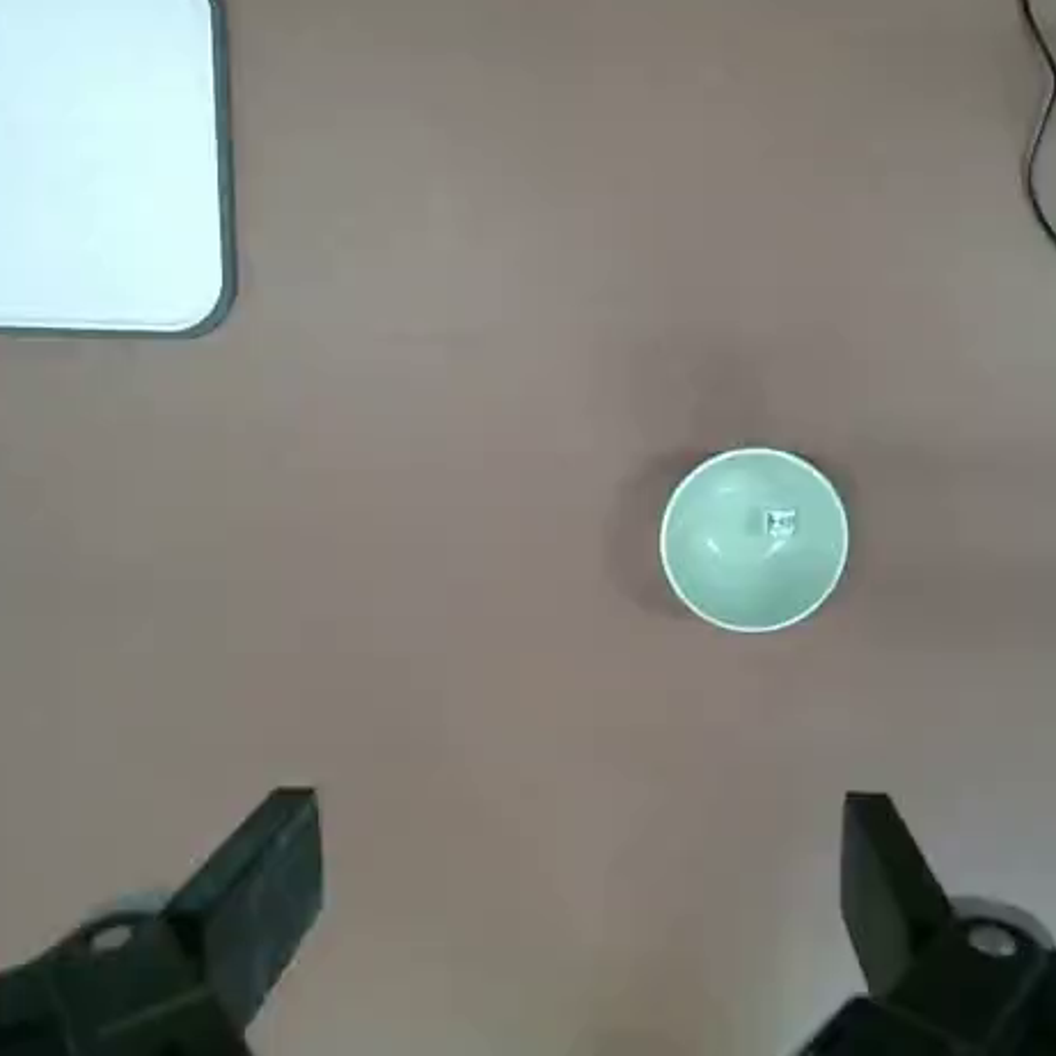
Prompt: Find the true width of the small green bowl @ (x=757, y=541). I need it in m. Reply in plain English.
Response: In reality, the small green bowl @ (x=757, y=541) is 0.124 m wide.

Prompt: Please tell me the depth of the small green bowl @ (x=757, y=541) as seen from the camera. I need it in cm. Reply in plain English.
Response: The distance from the camera to the small green bowl @ (x=757, y=541) is 61.4 cm.

